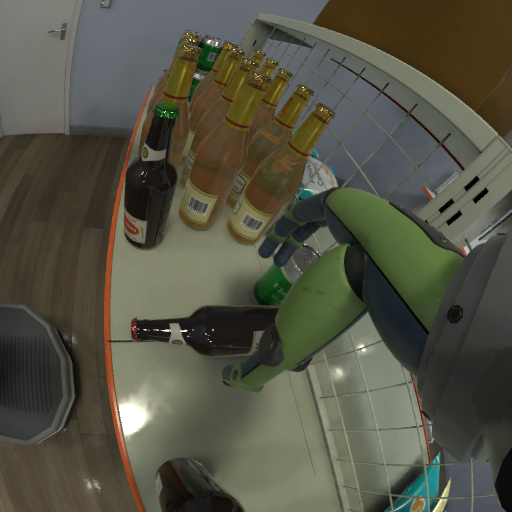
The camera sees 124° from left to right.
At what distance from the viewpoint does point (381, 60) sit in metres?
0.187

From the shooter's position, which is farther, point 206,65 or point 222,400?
point 206,65

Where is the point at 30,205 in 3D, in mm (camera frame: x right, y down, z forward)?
(-1573, -352, 1083)

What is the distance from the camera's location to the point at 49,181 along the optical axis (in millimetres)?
1236

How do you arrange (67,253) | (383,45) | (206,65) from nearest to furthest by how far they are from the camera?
1. (383,45)
2. (206,65)
3. (67,253)

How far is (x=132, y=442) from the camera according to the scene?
0.194 metres

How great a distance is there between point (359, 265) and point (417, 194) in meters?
2.883

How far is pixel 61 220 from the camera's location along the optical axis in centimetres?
116.9

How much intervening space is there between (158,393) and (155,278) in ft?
0.539

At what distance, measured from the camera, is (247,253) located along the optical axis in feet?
1.412

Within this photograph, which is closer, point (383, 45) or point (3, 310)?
point (383, 45)

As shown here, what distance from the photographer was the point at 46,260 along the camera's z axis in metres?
1.010

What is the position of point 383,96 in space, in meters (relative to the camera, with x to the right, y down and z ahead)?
(1.415, -1.770, 1.930)

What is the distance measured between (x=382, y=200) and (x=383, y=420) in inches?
19.42

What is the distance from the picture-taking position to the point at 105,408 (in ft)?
2.657

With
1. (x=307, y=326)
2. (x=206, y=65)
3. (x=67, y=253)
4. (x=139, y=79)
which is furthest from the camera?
(x=139, y=79)

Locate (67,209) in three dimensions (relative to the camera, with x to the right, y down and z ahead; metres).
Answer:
(-1.282, -0.316, 1.225)

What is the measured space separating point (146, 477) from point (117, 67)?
227.2 centimetres

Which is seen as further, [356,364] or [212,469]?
[356,364]

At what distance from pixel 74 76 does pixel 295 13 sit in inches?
72.73

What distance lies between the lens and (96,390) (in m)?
0.837

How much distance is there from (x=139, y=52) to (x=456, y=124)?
2.095 m

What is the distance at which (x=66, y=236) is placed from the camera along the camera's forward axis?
45.03 inches
